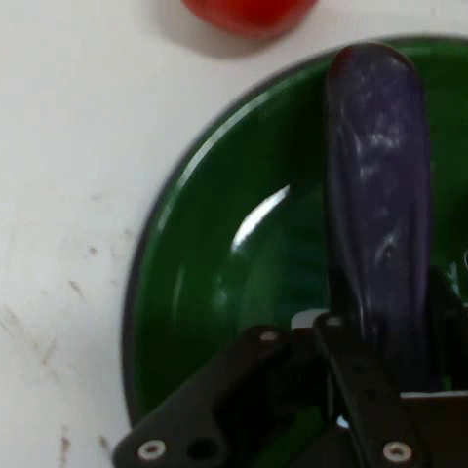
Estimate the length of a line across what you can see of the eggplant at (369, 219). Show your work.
Physical span ≈ 3.2 cm
Edges: (326, 222), (431, 215)
Span in pixels = √((431 - 326)² + (222 - 215)²) = 105 px
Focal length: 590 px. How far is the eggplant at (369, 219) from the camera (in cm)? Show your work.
Depth = focal length · physical span / span in pixels = 590 · 3.2 / 105 = 18.0 cm
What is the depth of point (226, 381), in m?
0.126
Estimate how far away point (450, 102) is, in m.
0.240
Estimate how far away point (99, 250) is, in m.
0.246
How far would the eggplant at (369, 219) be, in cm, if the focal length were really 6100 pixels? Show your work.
Depth = focal length · physical span / span in pixels = 6100 · 3.2 / 105 = 185.9 cm
